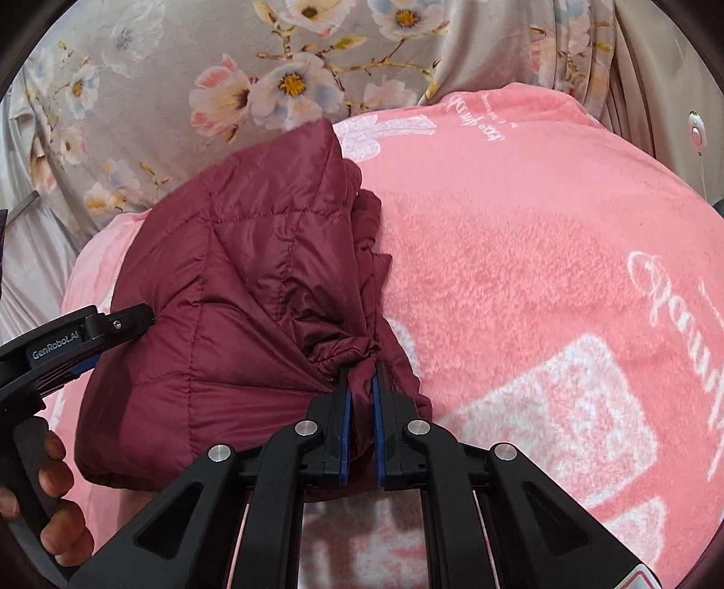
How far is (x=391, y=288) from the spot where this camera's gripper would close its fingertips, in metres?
0.08

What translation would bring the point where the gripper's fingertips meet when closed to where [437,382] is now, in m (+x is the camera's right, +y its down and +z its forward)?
(0.038, 0.005, 0.011)

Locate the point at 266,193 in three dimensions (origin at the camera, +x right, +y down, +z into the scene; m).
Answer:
(-0.054, -0.061, 0.140)

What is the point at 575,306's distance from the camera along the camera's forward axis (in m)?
0.14

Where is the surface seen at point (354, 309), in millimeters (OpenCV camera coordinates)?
(-4, 2, 125)

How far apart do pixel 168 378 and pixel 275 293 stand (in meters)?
0.07

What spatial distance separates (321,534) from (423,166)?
38.1 centimetres

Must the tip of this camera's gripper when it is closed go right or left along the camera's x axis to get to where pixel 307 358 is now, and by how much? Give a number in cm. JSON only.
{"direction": "left", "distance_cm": 2.6}

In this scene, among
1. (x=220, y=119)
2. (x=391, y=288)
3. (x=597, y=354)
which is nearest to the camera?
(x=597, y=354)

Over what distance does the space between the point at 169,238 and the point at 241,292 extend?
3.71 inches

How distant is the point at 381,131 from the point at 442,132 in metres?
0.13

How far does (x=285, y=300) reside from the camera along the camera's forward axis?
0.12 m

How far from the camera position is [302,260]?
0.12m

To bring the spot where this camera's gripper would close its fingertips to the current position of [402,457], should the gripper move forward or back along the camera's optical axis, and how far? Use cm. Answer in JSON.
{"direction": "back", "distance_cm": 6.3}

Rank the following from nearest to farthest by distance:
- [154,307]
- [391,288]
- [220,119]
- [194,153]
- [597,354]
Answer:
[597,354] → [154,307] → [391,288] → [220,119] → [194,153]

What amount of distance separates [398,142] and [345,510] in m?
0.48

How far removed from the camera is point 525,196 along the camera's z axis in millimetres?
232

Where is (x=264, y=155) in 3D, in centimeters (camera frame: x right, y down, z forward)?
(-6.5, -9.7, 15.5)

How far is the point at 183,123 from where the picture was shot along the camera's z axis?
1.548 ft

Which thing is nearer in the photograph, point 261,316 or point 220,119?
point 261,316

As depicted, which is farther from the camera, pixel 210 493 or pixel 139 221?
pixel 139 221

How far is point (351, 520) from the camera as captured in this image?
0.10 m

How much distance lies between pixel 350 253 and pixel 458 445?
96 millimetres

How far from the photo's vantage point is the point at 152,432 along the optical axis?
0.10m

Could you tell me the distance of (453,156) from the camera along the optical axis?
331mm

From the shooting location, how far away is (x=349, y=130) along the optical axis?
21.15 inches

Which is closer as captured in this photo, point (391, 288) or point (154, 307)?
point (154, 307)
